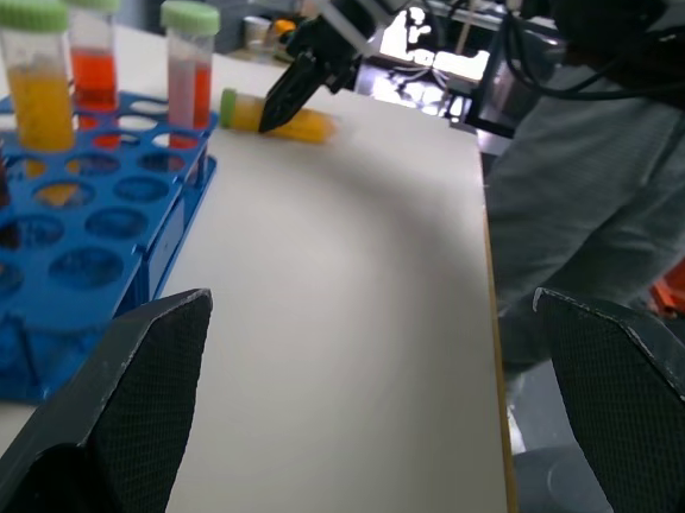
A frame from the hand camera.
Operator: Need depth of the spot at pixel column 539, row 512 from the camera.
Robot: 367 mm
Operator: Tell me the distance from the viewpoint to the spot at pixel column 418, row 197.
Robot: 423 mm
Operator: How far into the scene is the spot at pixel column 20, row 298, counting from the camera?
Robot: 176 mm
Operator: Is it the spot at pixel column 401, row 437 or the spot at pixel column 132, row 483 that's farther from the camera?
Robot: the spot at pixel column 401, row 437
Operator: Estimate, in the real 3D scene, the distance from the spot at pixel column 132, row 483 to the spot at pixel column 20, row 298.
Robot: 149 mm
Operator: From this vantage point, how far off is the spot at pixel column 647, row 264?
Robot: 780 mm
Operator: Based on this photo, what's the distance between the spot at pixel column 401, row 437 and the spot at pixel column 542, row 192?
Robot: 654 mm
